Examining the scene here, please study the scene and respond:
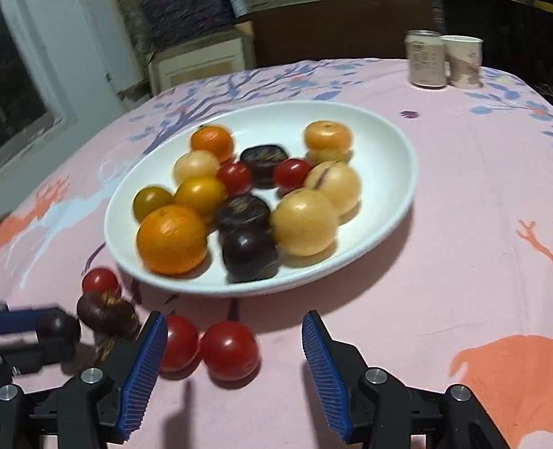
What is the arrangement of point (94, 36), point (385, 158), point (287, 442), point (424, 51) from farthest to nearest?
point (94, 36)
point (424, 51)
point (385, 158)
point (287, 442)

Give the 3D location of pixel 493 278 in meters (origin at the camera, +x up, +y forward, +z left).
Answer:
(-0.030, 0.151, -0.136)

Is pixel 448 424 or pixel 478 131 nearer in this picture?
pixel 448 424

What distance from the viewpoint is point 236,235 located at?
170mm

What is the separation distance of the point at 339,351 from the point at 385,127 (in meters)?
0.21

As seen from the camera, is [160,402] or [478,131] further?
[478,131]

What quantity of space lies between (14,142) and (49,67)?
1.325 feet

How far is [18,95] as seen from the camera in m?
0.97

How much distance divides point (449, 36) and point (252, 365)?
0.54m

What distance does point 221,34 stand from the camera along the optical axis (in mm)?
1250

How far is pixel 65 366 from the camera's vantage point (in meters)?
0.15

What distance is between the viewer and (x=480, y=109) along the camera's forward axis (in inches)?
12.74

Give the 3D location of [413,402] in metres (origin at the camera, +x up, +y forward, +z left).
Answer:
(-0.049, 0.069, -0.041)

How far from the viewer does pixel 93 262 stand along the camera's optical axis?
9.26 inches

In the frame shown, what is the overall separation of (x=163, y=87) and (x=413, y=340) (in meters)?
1.72

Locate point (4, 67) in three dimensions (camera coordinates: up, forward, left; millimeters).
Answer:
(795, 846, 1244)

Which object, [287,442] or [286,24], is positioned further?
[286,24]

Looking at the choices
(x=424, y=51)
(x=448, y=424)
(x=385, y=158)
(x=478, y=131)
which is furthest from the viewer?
(x=424, y=51)

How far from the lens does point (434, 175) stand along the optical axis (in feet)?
0.78

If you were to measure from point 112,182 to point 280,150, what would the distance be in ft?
0.79

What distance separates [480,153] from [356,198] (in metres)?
0.17

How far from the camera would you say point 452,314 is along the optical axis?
143 mm

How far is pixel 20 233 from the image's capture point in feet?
1.00
